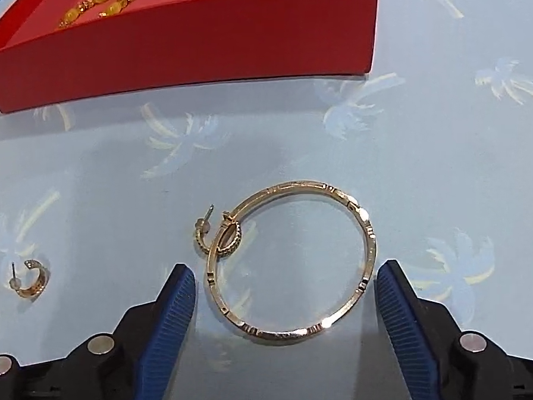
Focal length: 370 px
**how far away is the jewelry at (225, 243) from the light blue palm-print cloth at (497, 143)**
12.4 cm

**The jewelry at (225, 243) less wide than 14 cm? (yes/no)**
yes

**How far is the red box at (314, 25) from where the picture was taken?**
14.9 cm

